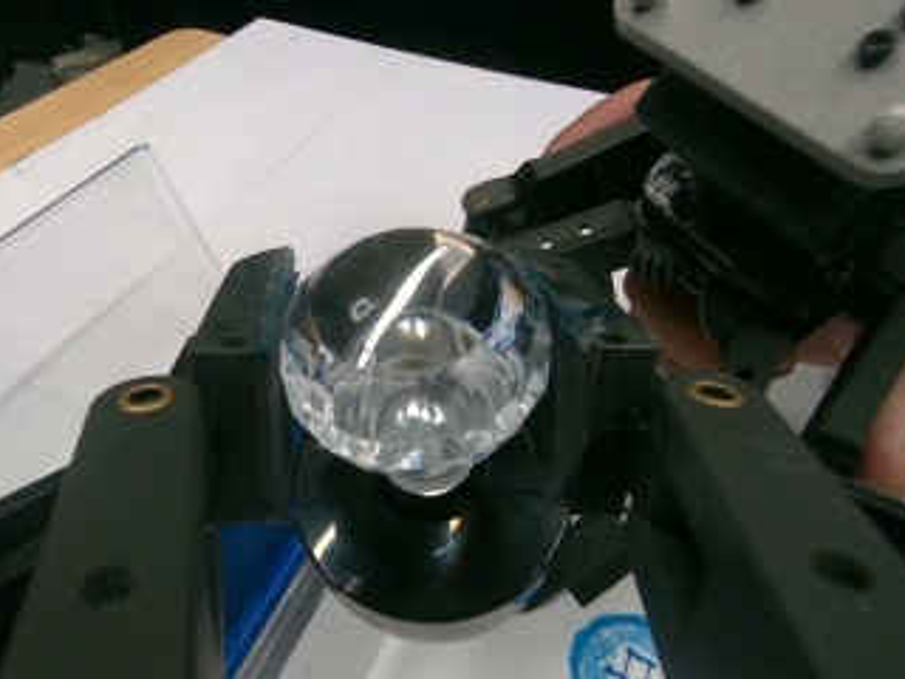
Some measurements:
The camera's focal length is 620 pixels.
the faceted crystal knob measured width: 4cm
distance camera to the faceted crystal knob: 9cm
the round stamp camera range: 20cm
